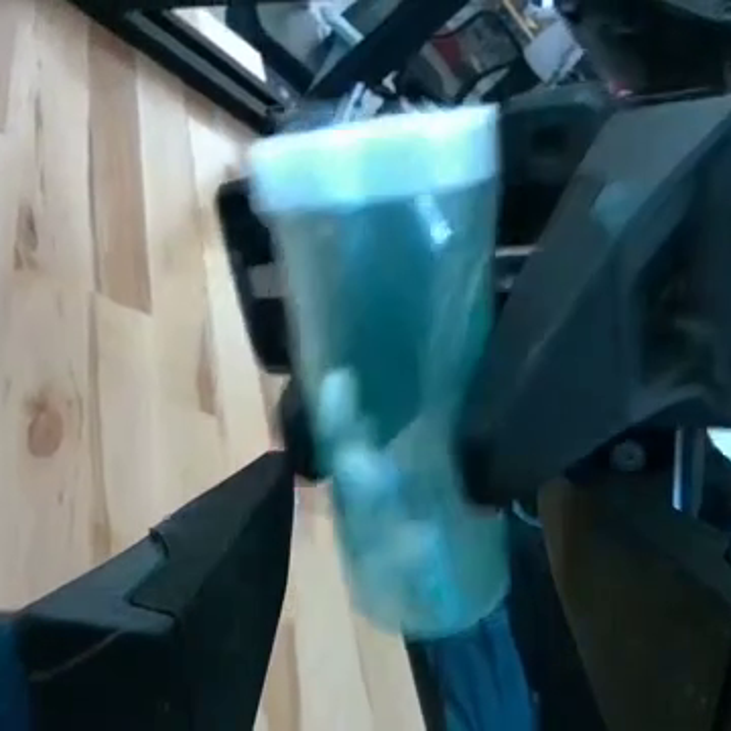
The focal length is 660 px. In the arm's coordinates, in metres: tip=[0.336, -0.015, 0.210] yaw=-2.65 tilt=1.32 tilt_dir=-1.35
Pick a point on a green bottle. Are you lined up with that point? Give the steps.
Green bottle: at (386, 386)
Spot straight below the gripper: (430, 485)
Offset right in the image ≈ -0.025 m
Offset up in the image ≈ -0.006 m, ignoring height (the point only appears above the landing spot because of the viewpoint)
Image right, in the arm's axes = (cos(yaw), sin(yaw)) = (cos(-2.65), sin(-2.65)) = (-0.882, -0.472)
Image up, in the arm's axes = (-sin(yaw), cos(yaw)) = (0.472, -0.882)
Move = offset right * image right + offset up * image up = -0.025 * (-0.882, -0.472) + (-0.006) * (0.472, -0.882) = (0.019, 0.017) m
Goal = tip + move = (0.336, -0.015) + (0.019, 0.017) = (0.355, 0.002) m
Distance to move = sqrt(0.019^2 + 0.017^2) = 0.025 m
Lined up (within 0.02 m)? 0.025 >= 0.02, so no
